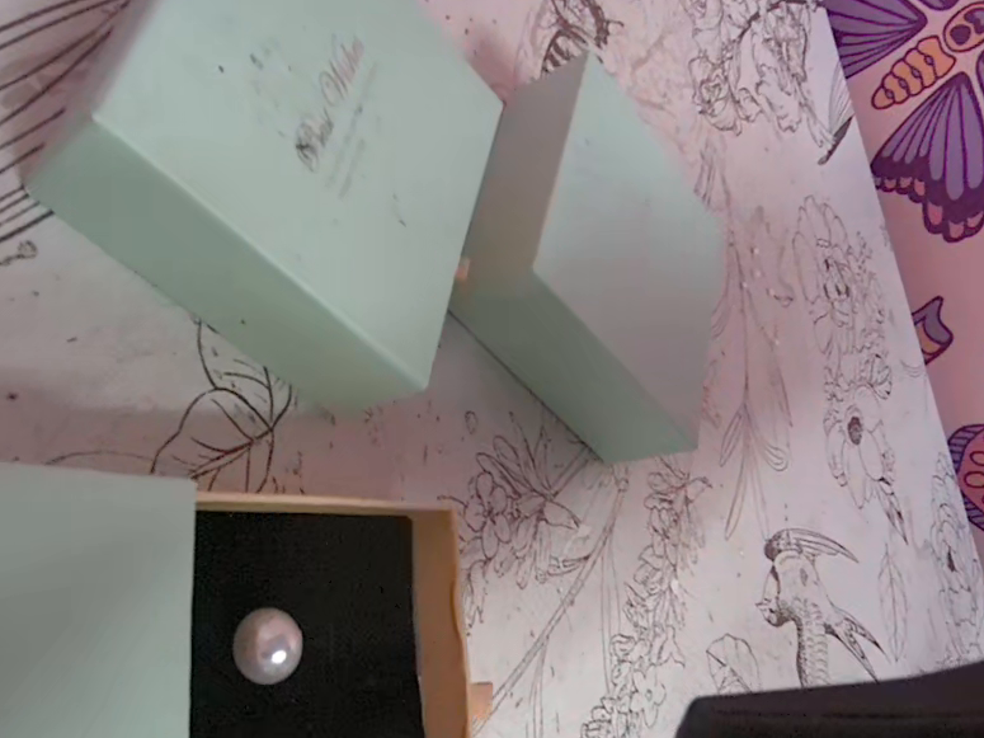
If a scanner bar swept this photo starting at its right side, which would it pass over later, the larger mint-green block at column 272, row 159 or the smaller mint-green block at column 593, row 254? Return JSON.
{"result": "the larger mint-green block"}

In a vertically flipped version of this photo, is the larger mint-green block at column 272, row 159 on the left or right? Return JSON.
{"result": "left"}

